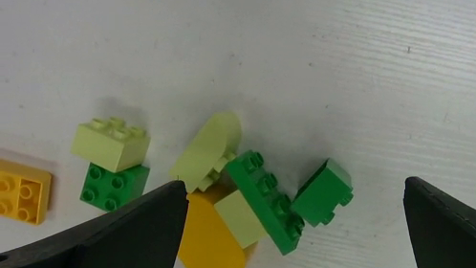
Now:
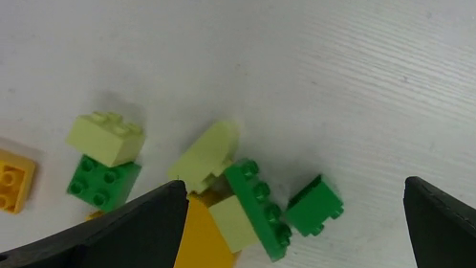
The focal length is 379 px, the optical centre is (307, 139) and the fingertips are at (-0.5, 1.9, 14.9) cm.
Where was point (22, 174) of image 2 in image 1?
[38, 187]
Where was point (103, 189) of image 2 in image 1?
[113, 194]
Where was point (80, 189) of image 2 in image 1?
[92, 196]
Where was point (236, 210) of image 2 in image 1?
[241, 204]
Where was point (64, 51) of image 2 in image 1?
[62, 62]
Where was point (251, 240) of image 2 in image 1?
[260, 234]
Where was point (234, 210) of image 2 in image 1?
[239, 205]
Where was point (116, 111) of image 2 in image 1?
[119, 116]
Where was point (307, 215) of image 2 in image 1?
[315, 204]
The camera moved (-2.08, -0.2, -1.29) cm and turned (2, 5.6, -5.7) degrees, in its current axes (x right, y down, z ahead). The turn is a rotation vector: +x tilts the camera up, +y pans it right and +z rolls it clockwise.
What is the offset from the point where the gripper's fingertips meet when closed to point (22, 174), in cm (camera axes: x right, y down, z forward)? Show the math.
Same point in image 1: (38, 187)
Lens distortion: small
Corrected for the turn = (38, 187) rotated by (-2, -5.6, 5.7) degrees = (-28, 174)
Parallax in x = -28 - 22 = -50 px
Pixels from centre = -28 - 307 = -335 px
Depth = (focal length * move right - pixels from centre * move ahead) / parallax = (379 * (-2.08) - (-335) * (-1.29)) / (-50) = (-788.32 - 432.15) / (-50) = -1220.47 / (-50) = 24.4 cm
Right of the camera ~ -18.7 cm
Down from the camera ~ 2.3 cm
Offset = (right, down, depth) - fingertips = (-18.7, 2.3, 24.4) - (-0.5, 1.9, 14.9) = (-18.2, 0.4, 9.5) cm
Is that point where the fingertips would close? no
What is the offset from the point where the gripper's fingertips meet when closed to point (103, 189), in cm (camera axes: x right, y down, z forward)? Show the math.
Same point in image 1: (113, 194)
Lens distortion: small
Corrected for the turn = (113, 194) rotated by (-2, -5.6, 5.7) degrees = (57, 188)
Parallax in x = 57 - 103 = -46 px
Pixels from centre = 57 - 307 = -250 px
Depth = (focal length * move right - pixels from centre * move ahead) / parallax = (379 * (-2.08) - (-250) * (-1.29)) / (-46) = (-788.32 - 322.5) / (-46) = -1110.82 / (-46) = 24.1 cm
Right of the camera = (x - centre x) * depth / focal length = (103 - 307) * 24.1 / 379 = -13.0 cm
Down from the camera = (y - centre y) * depth / focal length = (189 - 139) * 24.1 / 379 = 3.2 cm
Offset = (right, down, depth) - fingertips = (-13.0, 3.2, 24.1) - (-0.5, 1.9, 14.9) = (-12.5, 1.3, 9.2) cm
Is that point where the fingertips would close? no
